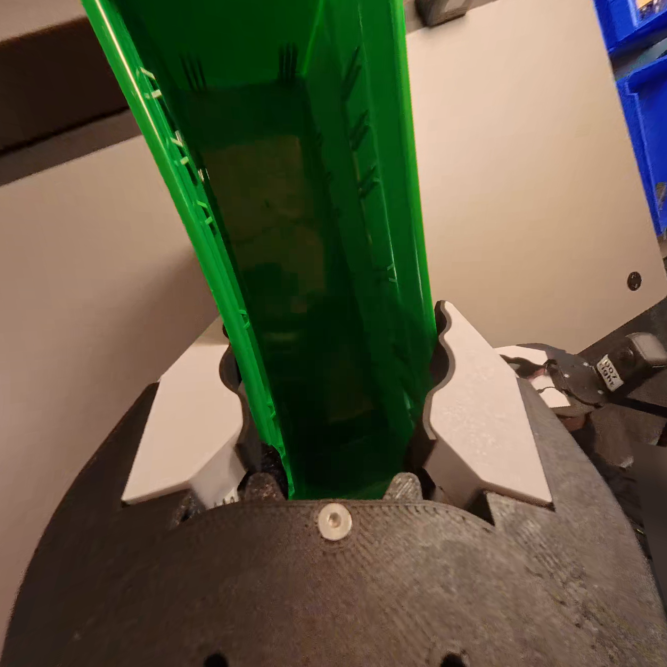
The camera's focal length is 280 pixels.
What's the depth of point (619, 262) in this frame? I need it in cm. 50.2 cm.
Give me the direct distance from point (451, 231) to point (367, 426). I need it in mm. Best guess: 342 mm.
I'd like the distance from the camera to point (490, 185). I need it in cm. 43.7 cm, roughly.
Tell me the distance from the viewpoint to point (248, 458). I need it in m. I'd say 0.073 m.
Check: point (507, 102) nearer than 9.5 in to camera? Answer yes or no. No.
